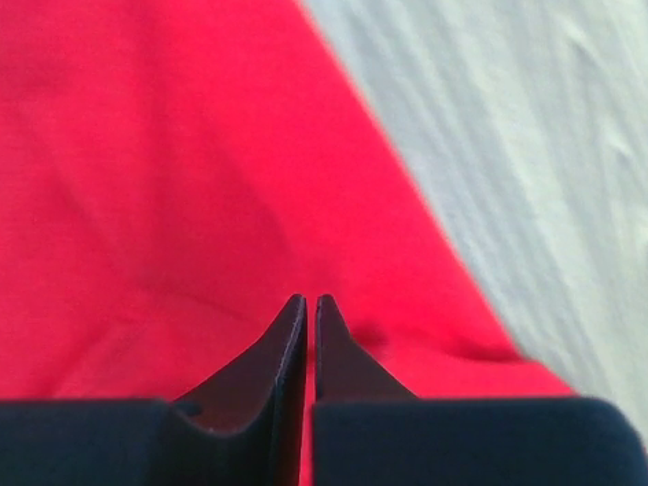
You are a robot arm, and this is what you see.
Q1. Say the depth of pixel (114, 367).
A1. I'd say 0.167 m.

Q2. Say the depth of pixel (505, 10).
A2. I'd say 0.188 m.

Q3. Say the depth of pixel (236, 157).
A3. I'd say 0.165 m.

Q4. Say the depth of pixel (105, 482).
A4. I'd say 0.031 m.

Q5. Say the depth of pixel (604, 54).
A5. I'd say 0.201 m.

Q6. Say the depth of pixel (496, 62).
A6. I'd say 0.190 m.

